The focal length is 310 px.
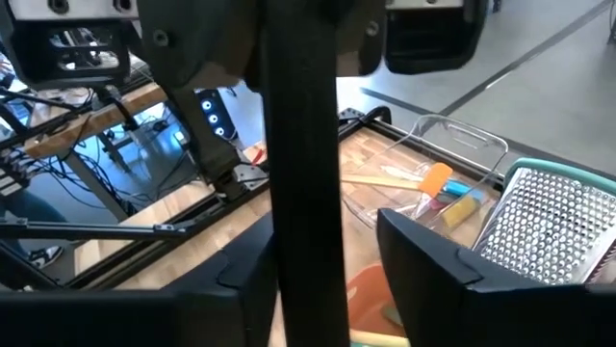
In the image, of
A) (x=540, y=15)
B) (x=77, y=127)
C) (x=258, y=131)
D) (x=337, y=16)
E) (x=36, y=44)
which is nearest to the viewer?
(x=337, y=16)

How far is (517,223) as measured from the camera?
1.283ft

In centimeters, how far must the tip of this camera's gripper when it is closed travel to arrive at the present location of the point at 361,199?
51.8

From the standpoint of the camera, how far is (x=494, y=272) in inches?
2.51

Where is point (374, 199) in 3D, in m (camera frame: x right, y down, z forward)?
(0.132, 0.054, 0.606)

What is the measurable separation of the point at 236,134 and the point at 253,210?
198.2 cm

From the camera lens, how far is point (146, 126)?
8.369 feet

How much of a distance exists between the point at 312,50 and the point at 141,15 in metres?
0.062

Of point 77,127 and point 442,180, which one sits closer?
point 442,180

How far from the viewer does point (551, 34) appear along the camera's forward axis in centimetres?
257.3

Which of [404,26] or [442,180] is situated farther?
[442,180]

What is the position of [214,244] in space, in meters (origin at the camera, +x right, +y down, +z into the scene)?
(-0.184, 0.146, 0.624)

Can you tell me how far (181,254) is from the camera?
623 mm

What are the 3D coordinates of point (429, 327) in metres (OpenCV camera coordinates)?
(0.029, 0.037, 0.073)

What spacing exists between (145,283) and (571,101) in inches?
96.78

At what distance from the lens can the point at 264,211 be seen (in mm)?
657

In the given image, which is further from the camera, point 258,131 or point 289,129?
point 258,131

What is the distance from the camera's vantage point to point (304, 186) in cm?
8.2

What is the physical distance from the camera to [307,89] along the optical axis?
7.7 centimetres

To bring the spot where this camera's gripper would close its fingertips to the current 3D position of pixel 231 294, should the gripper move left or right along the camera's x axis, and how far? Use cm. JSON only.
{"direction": "left", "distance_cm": 2.4}

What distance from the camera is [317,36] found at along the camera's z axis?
75 mm

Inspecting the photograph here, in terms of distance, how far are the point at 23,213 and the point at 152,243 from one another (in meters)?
1.215

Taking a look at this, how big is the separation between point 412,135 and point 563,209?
1.162 ft

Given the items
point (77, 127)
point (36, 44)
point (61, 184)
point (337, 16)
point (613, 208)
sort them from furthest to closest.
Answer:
1. point (61, 184)
2. point (77, 127)
3. point (613, 208)
4. point (36, 44)
5. point (337, 16)

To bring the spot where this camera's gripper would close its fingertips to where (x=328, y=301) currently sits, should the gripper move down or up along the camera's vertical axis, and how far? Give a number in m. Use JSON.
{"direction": "down", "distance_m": 0.018}

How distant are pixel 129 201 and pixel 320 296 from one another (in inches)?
73.11

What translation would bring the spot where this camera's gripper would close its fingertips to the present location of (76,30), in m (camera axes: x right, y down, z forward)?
(-0.098, -0.072, 0.009)
